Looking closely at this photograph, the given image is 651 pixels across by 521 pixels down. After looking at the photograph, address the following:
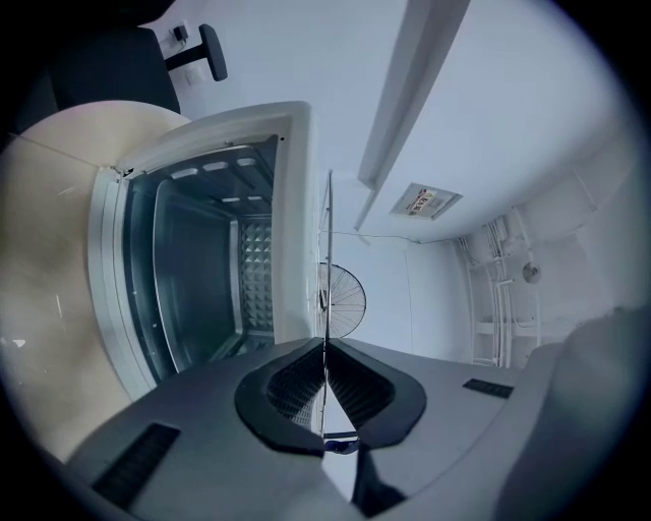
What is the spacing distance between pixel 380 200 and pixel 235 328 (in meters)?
1.32

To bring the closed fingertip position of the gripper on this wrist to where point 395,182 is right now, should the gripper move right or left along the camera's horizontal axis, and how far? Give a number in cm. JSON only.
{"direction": "right", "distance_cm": 50.2}

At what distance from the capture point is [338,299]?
130.2cm

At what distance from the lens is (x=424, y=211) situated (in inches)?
53.38

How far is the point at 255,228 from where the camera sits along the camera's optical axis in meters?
0.34

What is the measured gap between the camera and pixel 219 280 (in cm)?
29.0

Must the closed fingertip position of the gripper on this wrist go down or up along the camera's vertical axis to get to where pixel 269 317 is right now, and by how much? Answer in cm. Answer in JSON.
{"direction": "down", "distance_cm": 9.2}

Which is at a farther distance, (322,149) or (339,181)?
(339,181)

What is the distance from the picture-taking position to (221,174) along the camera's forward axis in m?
0.14

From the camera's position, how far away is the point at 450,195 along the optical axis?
1.09m

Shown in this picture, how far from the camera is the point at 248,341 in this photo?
0.33 metres

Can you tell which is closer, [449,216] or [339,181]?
[339,181]

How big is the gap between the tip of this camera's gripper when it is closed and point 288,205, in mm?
97

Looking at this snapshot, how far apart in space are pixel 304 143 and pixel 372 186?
126.8 cm

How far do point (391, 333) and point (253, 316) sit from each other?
66.14 inches

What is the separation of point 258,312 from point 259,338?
0.07 metres

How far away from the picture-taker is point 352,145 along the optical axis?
2.890 ft

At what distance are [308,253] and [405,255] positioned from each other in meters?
2.02

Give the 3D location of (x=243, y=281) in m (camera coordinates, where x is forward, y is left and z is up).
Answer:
(0.351, 0.204, -0.052)

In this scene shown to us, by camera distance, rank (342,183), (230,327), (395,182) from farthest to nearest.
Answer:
(342,183) > (395,182) > (230,327)

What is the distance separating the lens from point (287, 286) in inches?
3.89

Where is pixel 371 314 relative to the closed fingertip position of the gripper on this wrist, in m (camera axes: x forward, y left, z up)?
(1.505, -0.504, -0.555)

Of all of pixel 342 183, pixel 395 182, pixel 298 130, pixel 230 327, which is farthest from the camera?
pixel 342 183

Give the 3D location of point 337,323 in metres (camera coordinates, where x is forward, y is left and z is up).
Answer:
(1.268, -0.098, -0.543)

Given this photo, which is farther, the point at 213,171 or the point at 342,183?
the point at 342,183

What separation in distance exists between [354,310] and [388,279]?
700mm

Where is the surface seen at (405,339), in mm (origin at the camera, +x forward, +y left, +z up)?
(1563, -933, -927)
